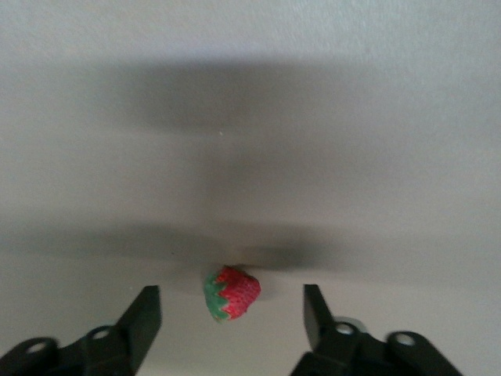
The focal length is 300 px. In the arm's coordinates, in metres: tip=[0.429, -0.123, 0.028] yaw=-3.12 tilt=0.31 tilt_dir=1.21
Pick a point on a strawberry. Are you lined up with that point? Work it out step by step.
Strawberry: at (230, 290)
Spot straight below the gripper: (241, 260)
Gap right in the image: about -0.004 m
Gap up in the image: about -0.010 m
Image right, in the arm's axes = (cos(yaw), sin(yaw)) = (cos(-3.12), sin(-3.12)) = (-1.000, -0.022)
Image up, in the arm's axes = (-sin(yaw), cos(yaw)) = (0.022, -1.000)
Move = gap right * image right + gap up * image up = -0.004 * (-1.000, -0.022) + (-0.010) * (0.022, -1.000) = (0.004, 0.010) m
Target = tip + move = (0.429, -0.123) + (0.004, 0.010) = (0.433, -0.113) m
Distance to move = sqrt(0.004^2 + 0.010^2) = 0.011 m
Lined up (within 0.02 m)? 0.011 < 0.02, so yes
